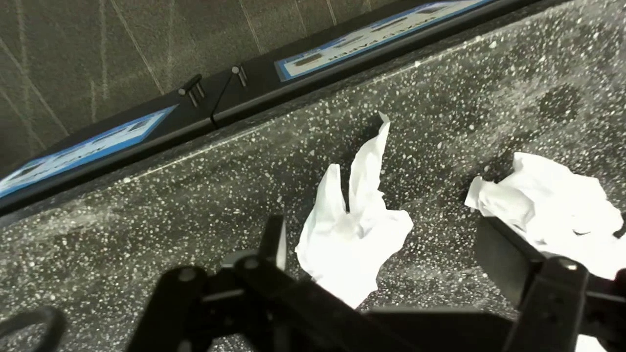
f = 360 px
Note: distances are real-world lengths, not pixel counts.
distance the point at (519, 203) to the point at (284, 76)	12.7 inches
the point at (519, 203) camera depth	9.6 inches
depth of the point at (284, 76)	18.5 inches
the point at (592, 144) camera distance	11.6 inches
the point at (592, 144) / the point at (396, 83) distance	7.1 inches
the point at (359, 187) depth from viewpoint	9.6 inches
